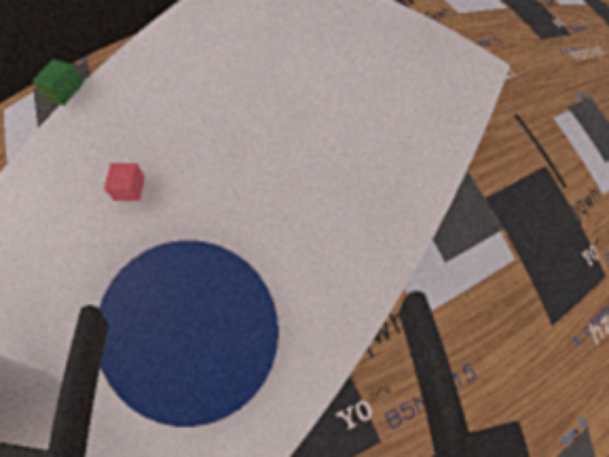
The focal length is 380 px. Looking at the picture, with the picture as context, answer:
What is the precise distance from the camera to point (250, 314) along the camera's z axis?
18.4cm

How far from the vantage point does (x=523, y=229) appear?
0.730 feet

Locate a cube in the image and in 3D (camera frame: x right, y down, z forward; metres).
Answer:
(123,183), at (-0.098, -0.027, 0.192)

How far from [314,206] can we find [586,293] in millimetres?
197

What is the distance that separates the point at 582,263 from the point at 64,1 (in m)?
0.653

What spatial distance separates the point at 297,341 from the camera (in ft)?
0.607

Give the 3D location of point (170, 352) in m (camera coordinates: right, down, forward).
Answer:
(-0.066, 0.061, 0.174)

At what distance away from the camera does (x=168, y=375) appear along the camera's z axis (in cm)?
16.9

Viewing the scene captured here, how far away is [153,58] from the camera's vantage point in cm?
25.1

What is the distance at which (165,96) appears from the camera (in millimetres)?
237

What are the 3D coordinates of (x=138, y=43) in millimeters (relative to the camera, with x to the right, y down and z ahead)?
(-124, -150, 257)

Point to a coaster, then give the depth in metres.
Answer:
(189, 333), 0.178 metres

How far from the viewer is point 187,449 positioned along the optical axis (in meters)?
0.160

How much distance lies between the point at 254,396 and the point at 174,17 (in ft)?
0.943

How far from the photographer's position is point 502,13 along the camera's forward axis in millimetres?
314
